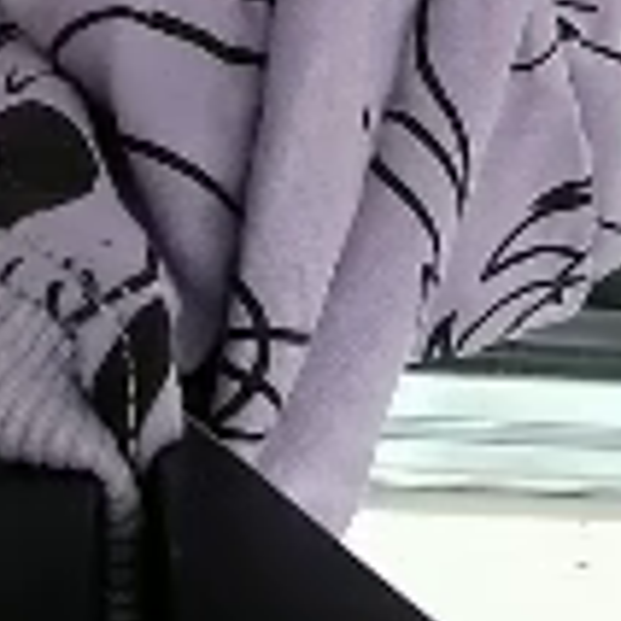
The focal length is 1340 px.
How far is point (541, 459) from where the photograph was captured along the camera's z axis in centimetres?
45.1

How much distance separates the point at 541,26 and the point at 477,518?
7.04 inches

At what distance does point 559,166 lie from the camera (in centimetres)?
35.9

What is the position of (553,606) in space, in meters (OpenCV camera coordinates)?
(0.081, 0.100, 0.470)

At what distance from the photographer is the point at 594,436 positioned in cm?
45.1

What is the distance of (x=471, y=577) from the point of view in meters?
0.46

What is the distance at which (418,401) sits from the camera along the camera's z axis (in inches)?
17.20

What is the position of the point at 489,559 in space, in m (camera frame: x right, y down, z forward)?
(0.058, 0.083, 0.460)

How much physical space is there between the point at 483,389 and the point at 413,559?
63mm

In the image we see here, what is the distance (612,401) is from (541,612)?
0.257ft

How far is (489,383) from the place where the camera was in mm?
439

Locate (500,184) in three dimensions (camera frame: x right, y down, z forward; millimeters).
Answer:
(48, -32, 356)

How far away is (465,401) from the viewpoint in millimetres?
439

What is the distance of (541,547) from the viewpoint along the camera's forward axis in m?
0.46

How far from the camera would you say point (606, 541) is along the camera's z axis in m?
0.47
